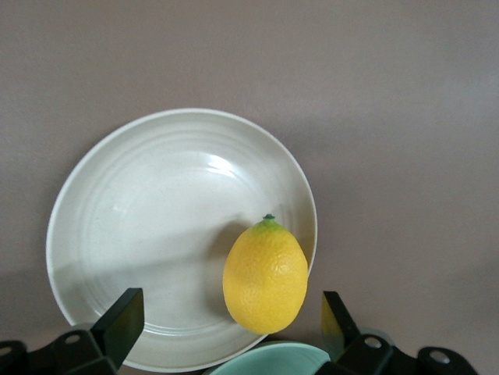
For the lemon to end up at the beige plate @ <147, 226>, does it shift right or left?
Options: left | right
left
In the robot's view, is the lemon wider than 0.1 metres?
Options: No | Yes
No
